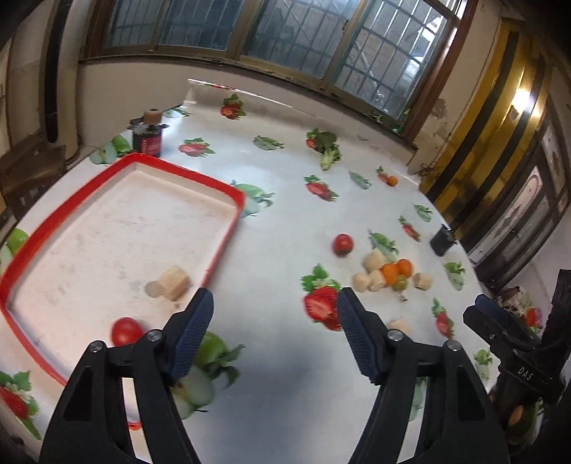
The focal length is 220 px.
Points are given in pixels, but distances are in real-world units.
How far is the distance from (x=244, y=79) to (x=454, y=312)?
4.906 ft

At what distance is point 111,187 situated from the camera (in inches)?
9.87

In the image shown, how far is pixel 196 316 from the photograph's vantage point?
8.8cm

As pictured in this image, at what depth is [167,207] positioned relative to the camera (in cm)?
26.6

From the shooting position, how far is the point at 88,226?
0.197 metres

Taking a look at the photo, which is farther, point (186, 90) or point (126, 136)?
point (186, 90)

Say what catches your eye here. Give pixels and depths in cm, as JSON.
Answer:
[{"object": "bench", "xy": [285, 222], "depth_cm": 33.0}, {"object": "red tray", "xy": [150, 162], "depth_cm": 28.9}, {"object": "tan cut block", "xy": [174, 283], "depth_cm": 18.1}, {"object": "red tomato", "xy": [126, 329], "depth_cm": 13.0}]

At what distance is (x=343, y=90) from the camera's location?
1.173 m

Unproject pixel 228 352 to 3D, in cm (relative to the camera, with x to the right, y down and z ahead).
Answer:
(-4.2, 10.8, 17.7)

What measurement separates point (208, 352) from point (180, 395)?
50mm

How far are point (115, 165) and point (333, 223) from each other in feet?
1.198

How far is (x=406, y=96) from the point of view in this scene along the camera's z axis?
117.5 cm

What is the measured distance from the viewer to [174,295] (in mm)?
181

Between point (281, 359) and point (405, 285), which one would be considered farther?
point (405, 285)

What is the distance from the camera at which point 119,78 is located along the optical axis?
102.1 cm

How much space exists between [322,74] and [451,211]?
1289 millimetres

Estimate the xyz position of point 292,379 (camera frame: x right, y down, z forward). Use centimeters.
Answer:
(1.7, 13.9, 17.6)
